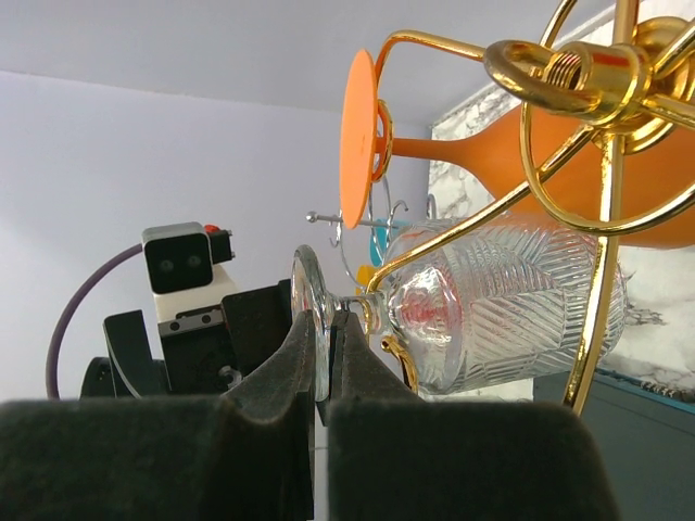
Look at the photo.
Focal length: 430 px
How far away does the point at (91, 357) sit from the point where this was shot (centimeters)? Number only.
82
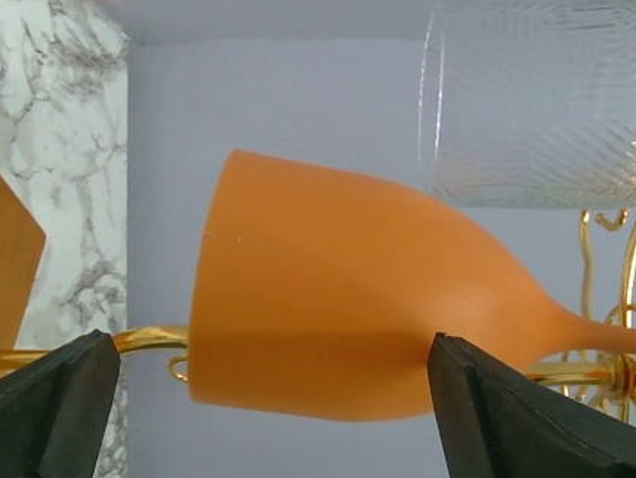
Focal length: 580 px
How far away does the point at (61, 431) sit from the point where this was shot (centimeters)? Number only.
11
